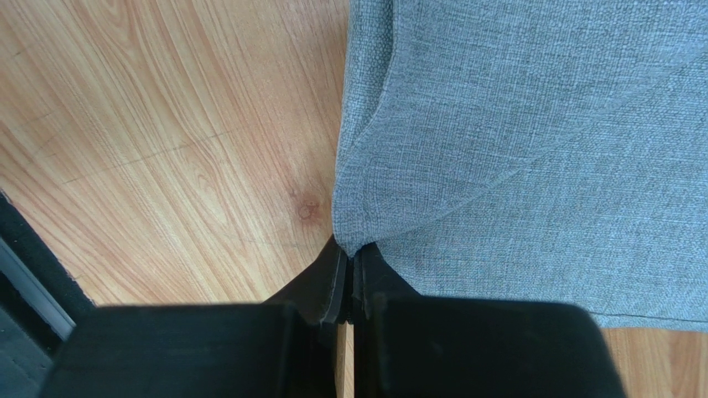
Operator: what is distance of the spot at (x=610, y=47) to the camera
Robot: Around 11.9 cm
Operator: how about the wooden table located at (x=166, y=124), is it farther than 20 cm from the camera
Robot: No
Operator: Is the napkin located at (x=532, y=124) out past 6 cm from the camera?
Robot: Yes
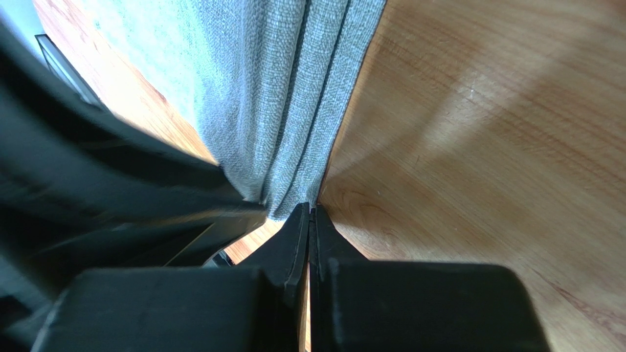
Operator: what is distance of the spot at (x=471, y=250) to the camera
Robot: Around 10.2 cm
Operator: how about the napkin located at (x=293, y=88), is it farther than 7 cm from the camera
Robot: Yes
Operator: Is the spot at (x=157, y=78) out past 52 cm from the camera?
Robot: No
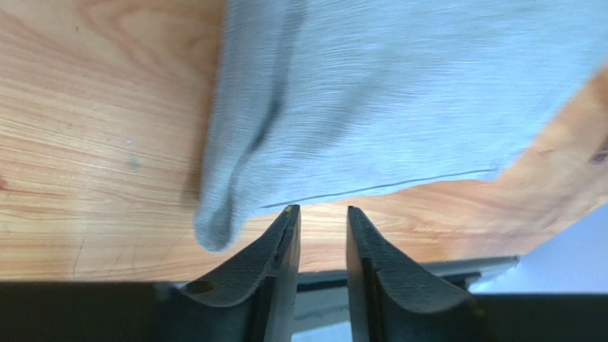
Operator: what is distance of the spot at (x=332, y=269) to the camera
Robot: Around 36.7 cm
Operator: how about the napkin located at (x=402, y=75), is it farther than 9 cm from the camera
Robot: Yes
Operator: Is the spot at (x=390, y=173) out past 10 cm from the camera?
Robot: Yes
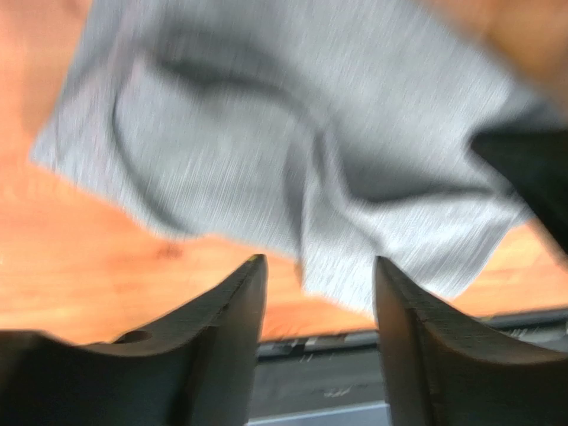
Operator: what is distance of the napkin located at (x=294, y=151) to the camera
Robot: Around 19.1 cm
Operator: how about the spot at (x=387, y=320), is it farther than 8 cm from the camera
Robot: Yes
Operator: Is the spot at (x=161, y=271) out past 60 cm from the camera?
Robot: No
